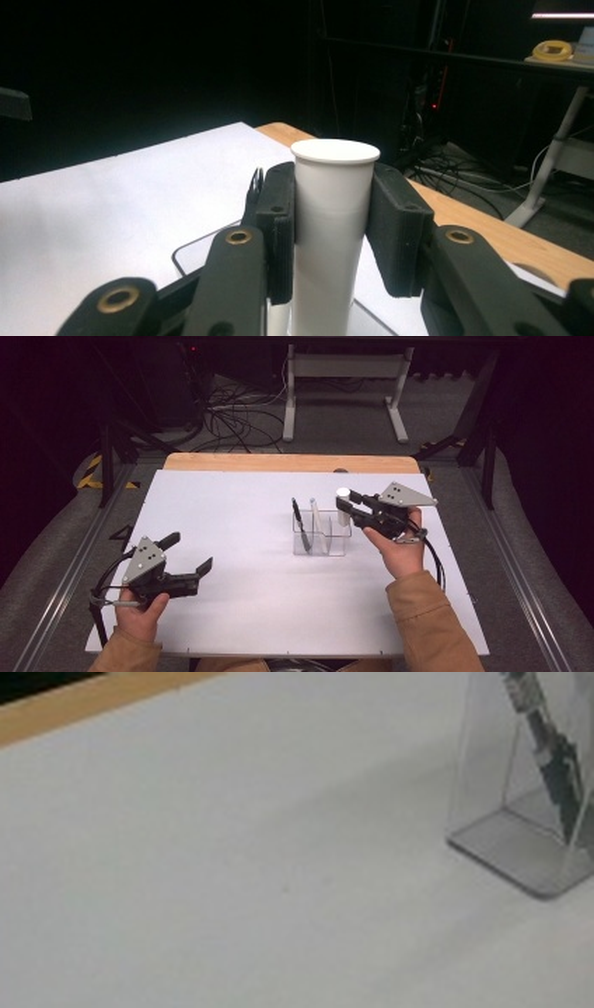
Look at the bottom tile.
For this image, is pixel (555, 908) less than 80 centimeters away from the camera?
Yes
What's the camera's distance to pixel (49, 789)?
~39.1 centimeters
Can you tell how much farther the camera is from pixel (1, 718) than from pixel (72, 887)?
~18.2 centimeters
please estimate depth for pixel (22, 927)
~30.1 centimeters
